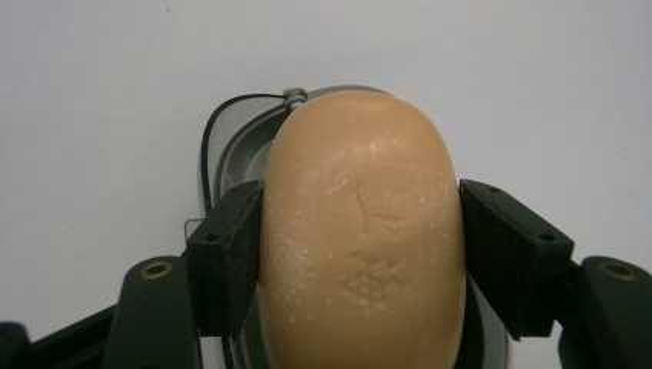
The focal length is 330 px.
The distance from the camera to the grey soap dish near (x=231, y=145) is 5.2 inches.
The spot at pixel (x=191, y=14) appears at a camera distance of 8.5 inches.
The distance from the camera to the spot at pixel (x=56, y=17) is 8.1 inches.
Of the spot at pixel (x=257, y=79) and the spot at pixel (x=534, y=259), the one nearer the lens is the spot at pixel (x=534, y=259).
